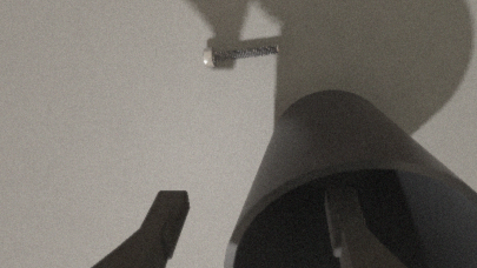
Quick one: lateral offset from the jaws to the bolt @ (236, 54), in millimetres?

Left: 12 mm

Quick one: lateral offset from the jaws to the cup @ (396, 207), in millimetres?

Right: 64 mm

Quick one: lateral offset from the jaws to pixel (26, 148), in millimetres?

Left: 132 mm

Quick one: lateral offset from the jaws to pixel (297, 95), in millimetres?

Right: 17 mm

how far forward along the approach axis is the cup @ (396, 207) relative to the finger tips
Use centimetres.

2.6 cm

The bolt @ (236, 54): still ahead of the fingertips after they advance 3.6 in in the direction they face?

Nope

